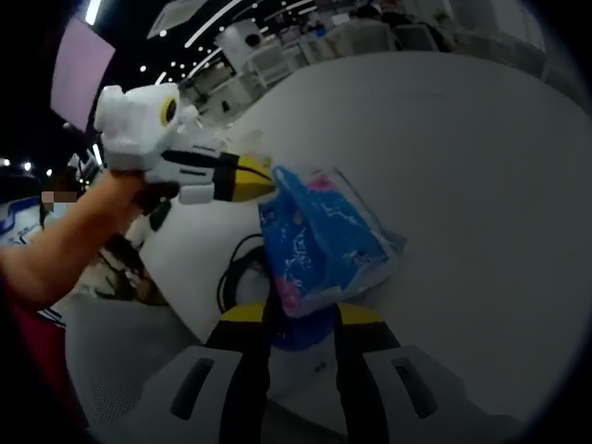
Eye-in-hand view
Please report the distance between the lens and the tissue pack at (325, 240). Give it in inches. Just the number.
5.8
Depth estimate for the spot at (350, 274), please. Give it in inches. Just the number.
5.3
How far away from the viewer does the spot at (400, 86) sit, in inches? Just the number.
14.2
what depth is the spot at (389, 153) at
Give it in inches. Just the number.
9.9
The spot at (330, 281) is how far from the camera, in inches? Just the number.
5.3
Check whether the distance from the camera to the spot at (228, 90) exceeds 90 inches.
Yes
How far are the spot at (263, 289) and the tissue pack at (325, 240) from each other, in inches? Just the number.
4.1
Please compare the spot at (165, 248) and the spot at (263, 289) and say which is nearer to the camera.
spot at (263, 289)
